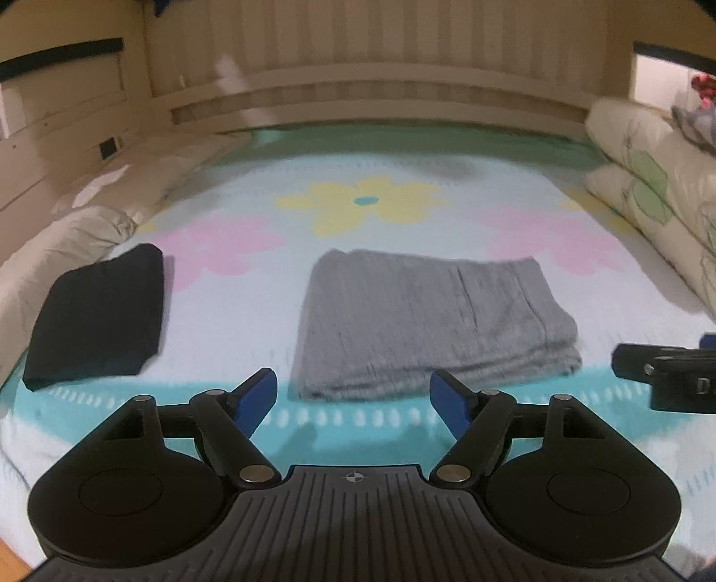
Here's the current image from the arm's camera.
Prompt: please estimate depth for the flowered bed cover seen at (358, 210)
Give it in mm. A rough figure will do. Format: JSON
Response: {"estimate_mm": 568}

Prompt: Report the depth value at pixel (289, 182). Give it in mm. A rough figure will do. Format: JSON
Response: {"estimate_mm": 683}

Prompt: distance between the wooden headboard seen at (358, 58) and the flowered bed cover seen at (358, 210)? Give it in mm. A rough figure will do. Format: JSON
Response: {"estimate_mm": 656}

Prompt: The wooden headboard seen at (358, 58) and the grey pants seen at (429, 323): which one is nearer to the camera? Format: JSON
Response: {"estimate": "grey pants"}

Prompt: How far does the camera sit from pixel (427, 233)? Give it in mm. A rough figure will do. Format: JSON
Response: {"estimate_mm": 509}

